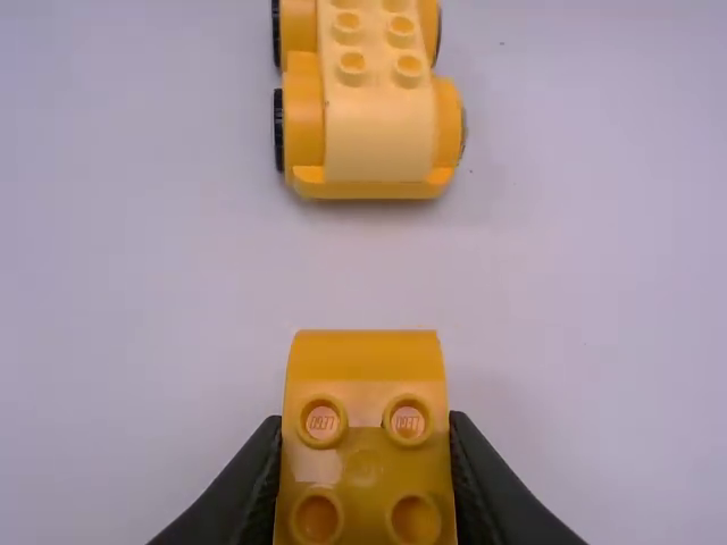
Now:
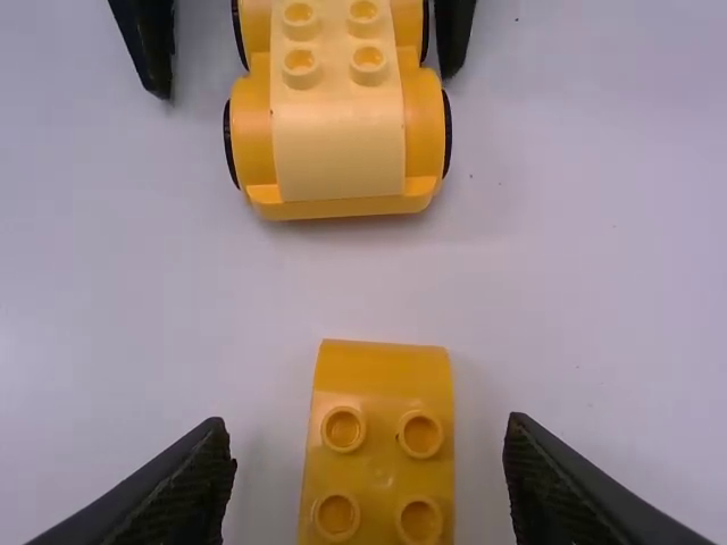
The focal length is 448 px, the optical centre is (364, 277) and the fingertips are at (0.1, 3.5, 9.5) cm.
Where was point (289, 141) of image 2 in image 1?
[339, 129]
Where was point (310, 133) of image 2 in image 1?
[359, 124]
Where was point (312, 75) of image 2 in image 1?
[363, 75]
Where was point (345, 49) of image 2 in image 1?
[386, 55]
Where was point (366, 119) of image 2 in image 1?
[406, 116]
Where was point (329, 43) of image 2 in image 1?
[372, 49]
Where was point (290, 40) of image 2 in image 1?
[338, 43]
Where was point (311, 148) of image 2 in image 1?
[358, 136]
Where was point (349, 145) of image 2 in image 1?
[389, 137]
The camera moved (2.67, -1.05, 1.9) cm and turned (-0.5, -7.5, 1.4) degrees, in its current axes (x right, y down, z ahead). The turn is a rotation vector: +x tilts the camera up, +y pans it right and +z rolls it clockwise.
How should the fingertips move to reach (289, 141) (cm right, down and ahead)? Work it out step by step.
Match in image 1: (339, 129)
Lens distortion: small
Corrected for the turn = (339, 129) rotated by (0.5, 7.5, -1.4) degrees = (394, 124)
Shift in x = 394 - 289 = 105 px
Pixels from centre = 394 - 364 = 30 px
Depth = (focal length * move right - pixels from centre * move ahead) / shift = (448 * 2.67 - 30 * 1.9) / 105 = (1196.16 - 57) / 105 = 1139.16 / 105 = 10.8 cm
Right of the camera = (x - centre x) * depth / focal length = (289 - 364) * 10.8 / 448 = -1.8 cm
Down from the camera = (y - centre y) * depth / focal length = (141 - 277) * 10.8 / 448 = -3.3 cm
Offset = (right, down, depth) - fingertips = (-1.8, -3.3, 10.8) - (0.1, 3.5, 9.5) = (-1.9, -6.8, 1.3) cm
Between the fingers? no
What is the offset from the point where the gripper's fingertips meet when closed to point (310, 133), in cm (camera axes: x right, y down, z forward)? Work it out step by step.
Match in image 1: (359, 124)
Lens distortion: small
Corrected for the turn = (359, 124) rotated by (0.5, 7.5, -1.4) degrees = (414, 118)
Shift in x = 414 - 310 = 104 px
Pixels from centre = 414 - 364 = 50 px
Depth = (focal length * move right - pixels from centre * move ahead) / shift = (448 * 2.67 - 50 * 1.9) / 104 = (1196.16 - 95) / 104 = 1101.16 / 104 = 10.6 cm
Right of the camera = (x - centre x) * depth / focal length = (310 - 364) * 10.6 / 448 = -1.3 cm
Down from the camera = (y - centre y) * depth / focal length = (133 - 277) * 10.6 / 448 = -3.4 cm
Offset = (right, down, depth) - fingertips = (-1.3, -3.4, 10.6) - (0.1, 3.5, 9.5) = (-1.4, -6.9, 1.1) cm
Between the fingers? no
